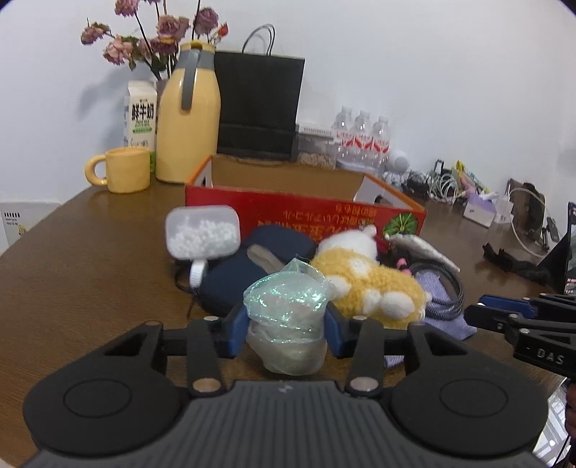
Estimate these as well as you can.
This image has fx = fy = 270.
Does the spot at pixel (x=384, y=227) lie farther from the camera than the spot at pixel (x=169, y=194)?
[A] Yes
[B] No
[B]
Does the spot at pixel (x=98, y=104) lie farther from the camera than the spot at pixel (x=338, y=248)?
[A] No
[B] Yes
[B]
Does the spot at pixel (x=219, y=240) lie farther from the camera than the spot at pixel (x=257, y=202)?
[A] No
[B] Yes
[A]
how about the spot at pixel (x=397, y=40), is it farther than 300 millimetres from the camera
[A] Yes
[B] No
[A]
